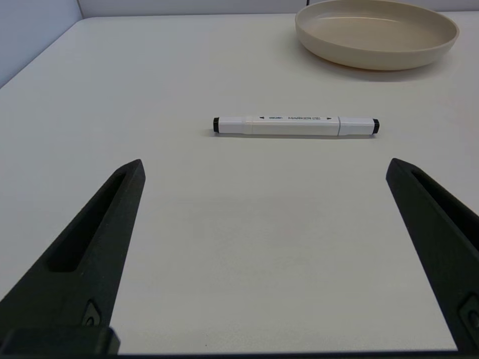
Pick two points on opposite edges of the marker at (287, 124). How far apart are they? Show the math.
Real size: about 15.2 cm
Edge pixels: (213, 124), (379, 126)
Size in pixels = sqrt((379 - 213)^2 + (126 - 124)^2) = 166 px
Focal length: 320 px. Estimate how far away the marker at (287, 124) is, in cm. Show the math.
Depth = focal length * real size / size in pixels = 320 * 15.2 / 166 = 29.3 cm
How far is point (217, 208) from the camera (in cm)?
24.1
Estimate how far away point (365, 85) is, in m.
0.378
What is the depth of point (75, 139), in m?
0.311
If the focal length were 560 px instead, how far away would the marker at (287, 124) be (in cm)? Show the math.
Depth = focal length * real size / size in pixels = 560 * 15.2 / 166 = 51.3 cm
